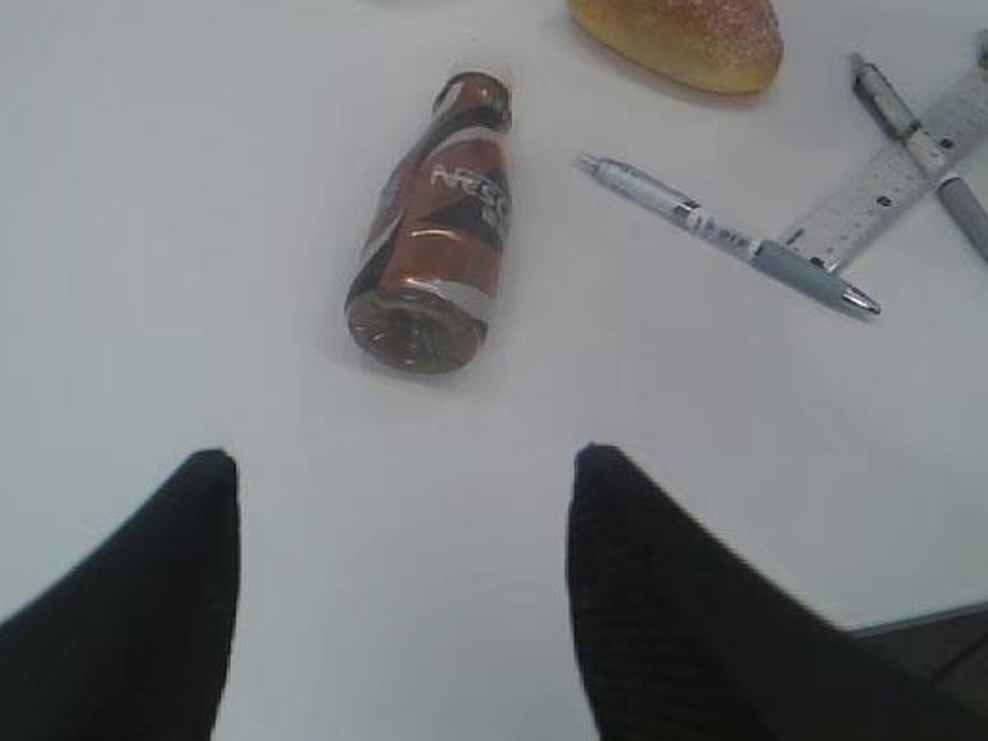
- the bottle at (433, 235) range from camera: 364 mm.
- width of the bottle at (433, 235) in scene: 55 mm.
